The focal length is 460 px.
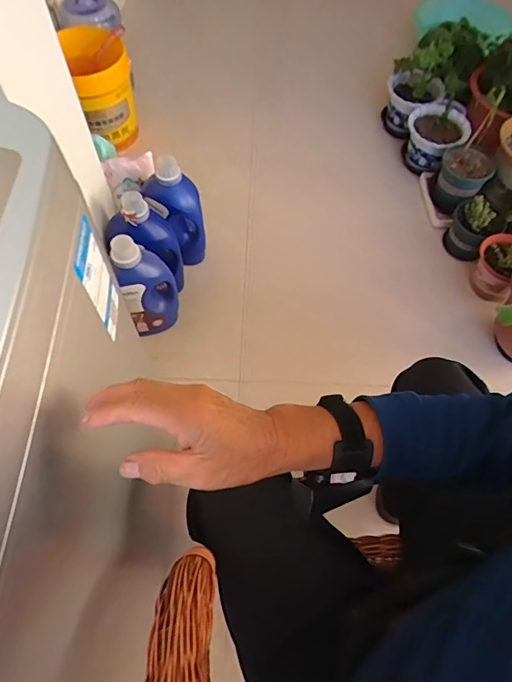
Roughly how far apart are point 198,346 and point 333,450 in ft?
2.95

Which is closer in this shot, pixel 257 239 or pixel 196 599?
pixel 196 599

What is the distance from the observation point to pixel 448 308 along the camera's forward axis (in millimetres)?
1258

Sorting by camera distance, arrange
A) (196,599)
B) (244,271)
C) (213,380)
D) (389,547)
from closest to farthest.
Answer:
(196,599) → (389,547) → (213,380) → (244,271)

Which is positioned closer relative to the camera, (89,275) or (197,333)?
(89,275)

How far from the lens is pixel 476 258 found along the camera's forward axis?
4.318ft

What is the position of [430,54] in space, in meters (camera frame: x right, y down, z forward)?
(0.495, -0.813, 1.310)

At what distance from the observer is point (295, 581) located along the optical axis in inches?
19.93

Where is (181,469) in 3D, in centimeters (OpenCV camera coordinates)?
(-5.4, 9.3, 33.5)

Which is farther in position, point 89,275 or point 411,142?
point 411,142

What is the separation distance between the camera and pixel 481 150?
1.28 meters

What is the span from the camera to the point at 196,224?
4.013 ft

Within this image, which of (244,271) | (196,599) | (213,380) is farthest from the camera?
(244,271)

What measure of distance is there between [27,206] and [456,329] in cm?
116.0

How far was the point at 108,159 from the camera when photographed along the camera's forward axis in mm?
1212

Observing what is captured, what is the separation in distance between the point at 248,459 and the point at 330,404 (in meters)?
0.10

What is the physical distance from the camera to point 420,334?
1.28 m

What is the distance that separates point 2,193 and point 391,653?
462 mm

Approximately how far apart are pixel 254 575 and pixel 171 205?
36.17 inches

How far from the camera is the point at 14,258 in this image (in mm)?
309

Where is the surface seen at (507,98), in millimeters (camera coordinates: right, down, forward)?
(667, -643, 1226)

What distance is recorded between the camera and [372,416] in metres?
0.39

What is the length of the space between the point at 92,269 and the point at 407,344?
1036 mm
